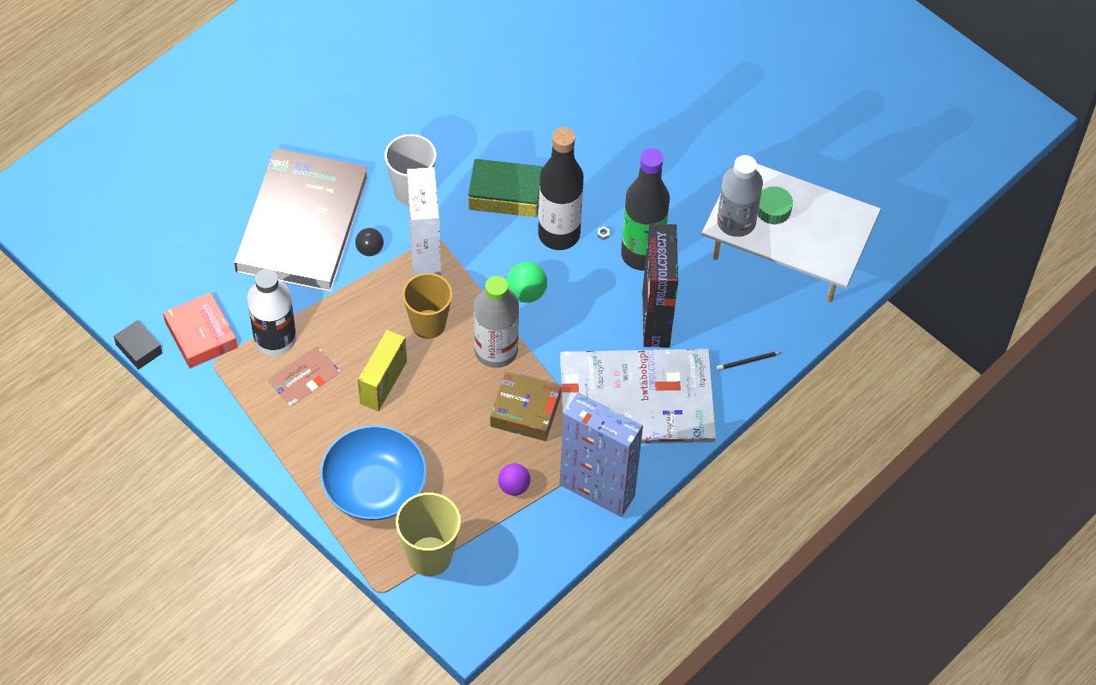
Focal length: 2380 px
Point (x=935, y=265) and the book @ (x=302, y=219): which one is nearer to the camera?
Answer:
book @ (x=302, y=219)
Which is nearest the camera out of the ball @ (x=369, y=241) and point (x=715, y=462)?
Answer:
ball @ (x=369, y=241)
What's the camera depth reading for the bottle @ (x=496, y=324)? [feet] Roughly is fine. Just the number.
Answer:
10
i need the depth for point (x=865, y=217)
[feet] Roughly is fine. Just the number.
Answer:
11
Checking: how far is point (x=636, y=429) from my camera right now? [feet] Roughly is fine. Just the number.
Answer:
10
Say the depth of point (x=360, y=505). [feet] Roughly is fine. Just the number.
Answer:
10
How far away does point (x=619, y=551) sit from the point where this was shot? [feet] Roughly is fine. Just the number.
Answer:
13
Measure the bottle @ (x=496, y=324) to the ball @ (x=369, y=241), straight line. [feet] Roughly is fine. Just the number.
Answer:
1
